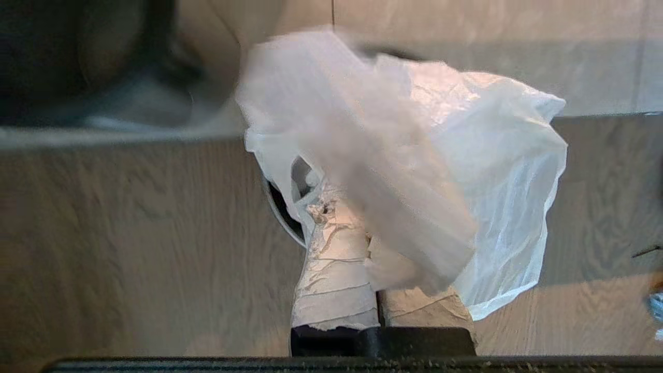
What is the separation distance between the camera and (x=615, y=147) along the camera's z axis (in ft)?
2.00

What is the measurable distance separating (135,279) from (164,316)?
0.09 m

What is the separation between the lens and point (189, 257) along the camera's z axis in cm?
58.6

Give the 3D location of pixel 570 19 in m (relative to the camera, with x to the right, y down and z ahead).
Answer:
(0.415, -0.295, 0.575)

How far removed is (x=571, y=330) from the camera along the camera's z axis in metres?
0.69

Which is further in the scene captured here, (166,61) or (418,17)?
(418,17)

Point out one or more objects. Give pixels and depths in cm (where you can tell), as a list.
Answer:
- trash bag (414, 171)
- wood-look floor (129, 233): 55.7 cm

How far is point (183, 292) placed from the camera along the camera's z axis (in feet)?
1.95

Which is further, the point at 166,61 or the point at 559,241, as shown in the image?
the point at 559,241

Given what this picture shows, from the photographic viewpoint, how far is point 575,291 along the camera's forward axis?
668 mm

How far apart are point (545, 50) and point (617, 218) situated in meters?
0.35

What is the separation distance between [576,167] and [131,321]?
0.85 m

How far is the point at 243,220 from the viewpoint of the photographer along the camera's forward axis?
23.38 inches

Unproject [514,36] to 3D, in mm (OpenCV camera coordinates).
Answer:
(345, -290, 629)

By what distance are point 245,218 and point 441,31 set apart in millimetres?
491

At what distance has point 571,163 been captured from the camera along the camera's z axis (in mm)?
607

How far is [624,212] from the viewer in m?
0.64
